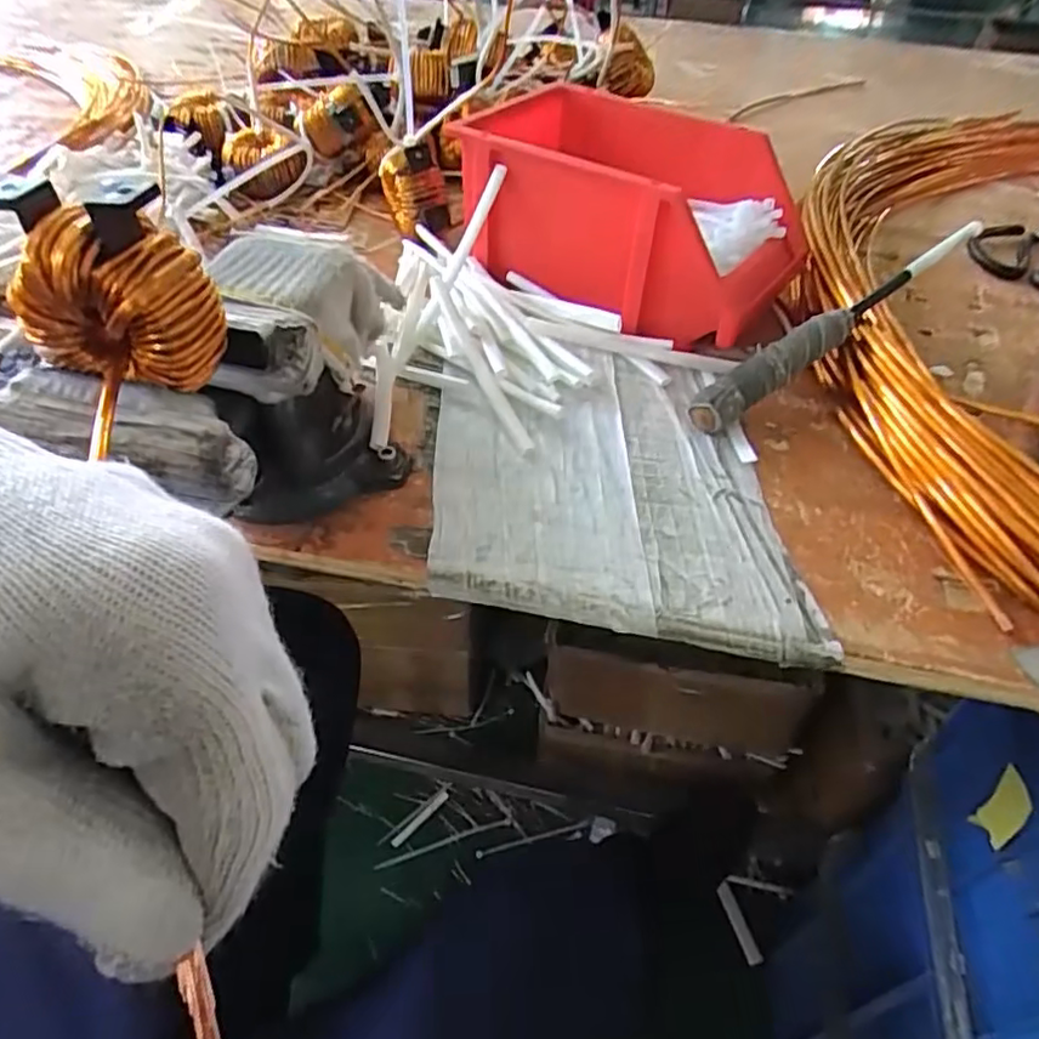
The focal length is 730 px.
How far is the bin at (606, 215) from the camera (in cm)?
55.2
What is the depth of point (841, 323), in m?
0.48
